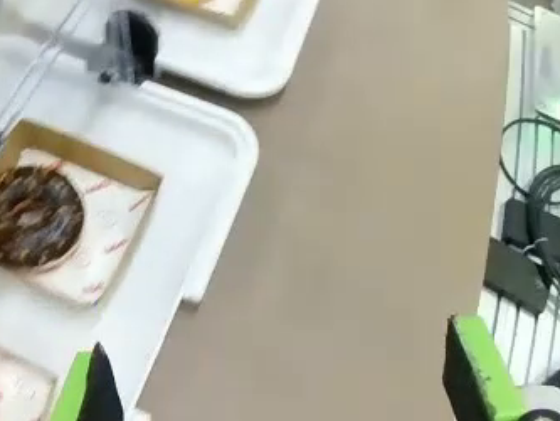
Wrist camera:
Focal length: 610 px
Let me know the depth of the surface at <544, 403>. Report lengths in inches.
4.2 in
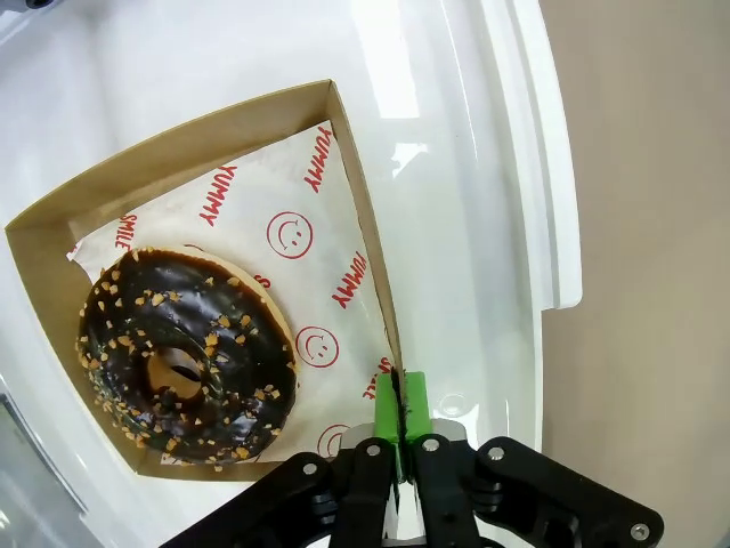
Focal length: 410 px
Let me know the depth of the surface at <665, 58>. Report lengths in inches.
4.9 in
